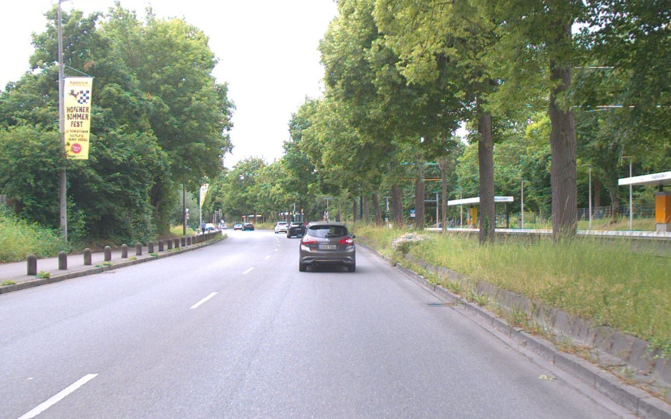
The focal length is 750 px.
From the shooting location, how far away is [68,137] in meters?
34.2

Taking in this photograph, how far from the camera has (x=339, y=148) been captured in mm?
40542

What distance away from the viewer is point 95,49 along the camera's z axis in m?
40.7

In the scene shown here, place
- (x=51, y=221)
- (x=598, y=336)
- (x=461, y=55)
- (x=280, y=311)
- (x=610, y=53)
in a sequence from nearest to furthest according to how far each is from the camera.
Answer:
(x=598, y=336) → (x=610, y=53) → (x=280, y=311) → (x=461, y=55) → (x=51, y=221)

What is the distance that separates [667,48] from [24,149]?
29.4 m

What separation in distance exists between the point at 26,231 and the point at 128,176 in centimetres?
893

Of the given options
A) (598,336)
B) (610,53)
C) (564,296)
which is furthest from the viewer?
(610,53)

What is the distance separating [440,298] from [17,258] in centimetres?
1824

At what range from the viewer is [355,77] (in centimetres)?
2172

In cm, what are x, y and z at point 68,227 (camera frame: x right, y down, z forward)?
(-1216, 76, 3434)

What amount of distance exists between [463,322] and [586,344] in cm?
349

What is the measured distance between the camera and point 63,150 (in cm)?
3392

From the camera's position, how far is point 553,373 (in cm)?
792

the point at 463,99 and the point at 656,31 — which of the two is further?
the point at 463,99

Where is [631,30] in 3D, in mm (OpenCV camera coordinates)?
(4510, -2600, 11534)

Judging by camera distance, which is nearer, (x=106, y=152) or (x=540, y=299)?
(x=540, y=299)

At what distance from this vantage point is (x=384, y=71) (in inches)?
825

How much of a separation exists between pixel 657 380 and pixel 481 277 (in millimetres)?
8524

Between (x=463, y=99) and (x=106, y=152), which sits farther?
(x=106, y=152)

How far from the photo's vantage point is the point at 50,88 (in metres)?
38.6

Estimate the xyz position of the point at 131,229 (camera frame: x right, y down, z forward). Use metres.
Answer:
(-11.91, 1.12, 44.08)

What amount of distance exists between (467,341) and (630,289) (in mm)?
2443

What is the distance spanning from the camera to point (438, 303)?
48.9ft
